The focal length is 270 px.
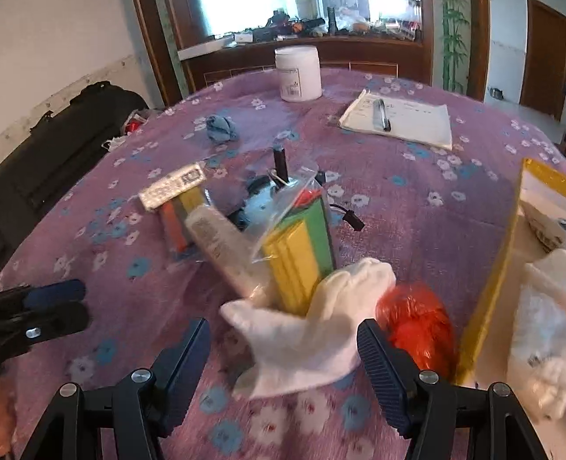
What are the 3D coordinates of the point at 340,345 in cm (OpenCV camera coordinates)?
(2.9, 5.7, 12.4)

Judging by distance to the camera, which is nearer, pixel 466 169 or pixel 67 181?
pixel 466 169

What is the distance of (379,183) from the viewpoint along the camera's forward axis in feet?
0.890

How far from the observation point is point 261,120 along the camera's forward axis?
443mm

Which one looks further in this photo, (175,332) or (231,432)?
(175,332)

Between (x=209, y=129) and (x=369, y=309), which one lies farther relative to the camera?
(x=209, y=129)

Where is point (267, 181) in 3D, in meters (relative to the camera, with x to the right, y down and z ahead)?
(-0.012, -0.037, 0.201)

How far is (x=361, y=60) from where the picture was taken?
947 millimetres

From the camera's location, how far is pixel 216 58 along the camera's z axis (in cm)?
115.9

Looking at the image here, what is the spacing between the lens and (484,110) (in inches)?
16.86

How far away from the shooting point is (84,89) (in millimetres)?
1056

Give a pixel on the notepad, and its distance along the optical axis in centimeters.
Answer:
[401,117], 39.2 centimeters

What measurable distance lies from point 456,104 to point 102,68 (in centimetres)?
178.2

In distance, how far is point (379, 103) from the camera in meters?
0.441

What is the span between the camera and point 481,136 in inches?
13.68

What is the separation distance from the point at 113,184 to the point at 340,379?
1.362 feet

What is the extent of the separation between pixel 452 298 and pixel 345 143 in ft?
0.797

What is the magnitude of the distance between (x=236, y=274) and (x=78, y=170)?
53.22 inches
